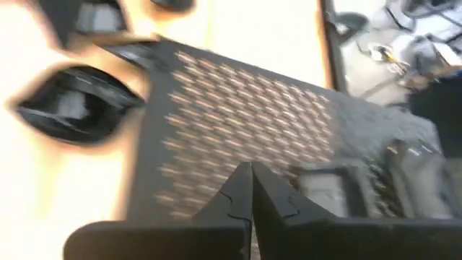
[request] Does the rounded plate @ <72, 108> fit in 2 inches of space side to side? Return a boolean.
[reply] false
